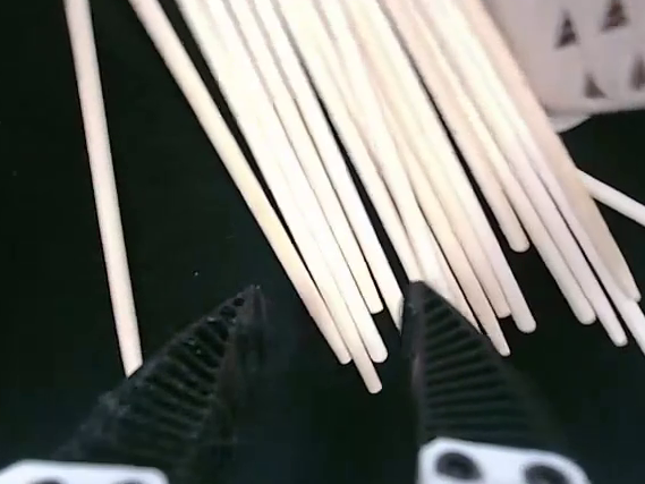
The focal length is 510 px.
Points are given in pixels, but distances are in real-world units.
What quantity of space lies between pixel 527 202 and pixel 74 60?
137 mm

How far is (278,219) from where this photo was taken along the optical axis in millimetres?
148

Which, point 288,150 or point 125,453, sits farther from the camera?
point 288,150

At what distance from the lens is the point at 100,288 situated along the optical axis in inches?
5.69

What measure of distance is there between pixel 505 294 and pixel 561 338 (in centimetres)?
2.9

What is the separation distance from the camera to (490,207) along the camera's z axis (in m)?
0.163

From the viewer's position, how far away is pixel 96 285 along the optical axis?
0.473ft

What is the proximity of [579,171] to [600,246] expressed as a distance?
0.95 inches

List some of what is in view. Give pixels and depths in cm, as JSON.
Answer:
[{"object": "loose wooden chopsticks", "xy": [322, 142], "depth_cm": 14.6}]

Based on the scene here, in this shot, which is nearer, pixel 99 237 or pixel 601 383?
pixel 99 237

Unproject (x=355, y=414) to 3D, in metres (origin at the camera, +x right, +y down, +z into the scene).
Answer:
(0.010, 0.055, 0.165)

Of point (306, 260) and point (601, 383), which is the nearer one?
point (306, 260)

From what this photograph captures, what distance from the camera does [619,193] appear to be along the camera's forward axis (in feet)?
0.555

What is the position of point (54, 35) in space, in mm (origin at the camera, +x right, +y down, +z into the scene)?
(-71, -55, 134)

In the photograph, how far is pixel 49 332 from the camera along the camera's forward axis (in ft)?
0.470

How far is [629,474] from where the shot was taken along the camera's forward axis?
190 millimetres

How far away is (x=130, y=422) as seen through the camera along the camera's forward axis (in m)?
0.088

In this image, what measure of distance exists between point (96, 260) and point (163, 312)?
2.4cm
